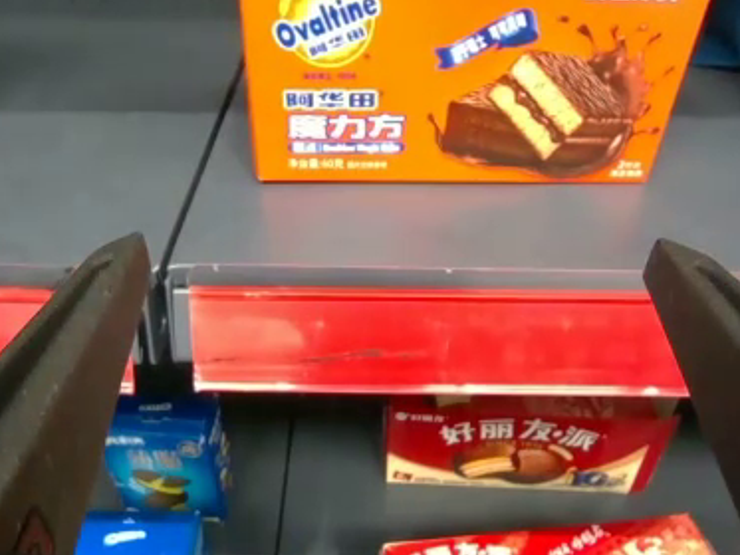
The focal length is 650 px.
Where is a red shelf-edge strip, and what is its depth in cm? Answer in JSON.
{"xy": [282, 337], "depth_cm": 23.8}
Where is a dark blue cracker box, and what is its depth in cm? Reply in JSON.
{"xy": [167, 456], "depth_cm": 53.0}
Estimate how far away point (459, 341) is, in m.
0.240
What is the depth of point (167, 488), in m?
0.552
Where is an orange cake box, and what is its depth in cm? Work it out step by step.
Location: (471, 46)
Edges: (245, 51), (691, 51)
Apparent span = 691 - 245 = 446 px
Physical span: about 17.1 cm
Distance = focal length * physical span / apparent span = 650 * 17.1 / 446 = 24.9 cm
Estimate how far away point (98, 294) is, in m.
0.101
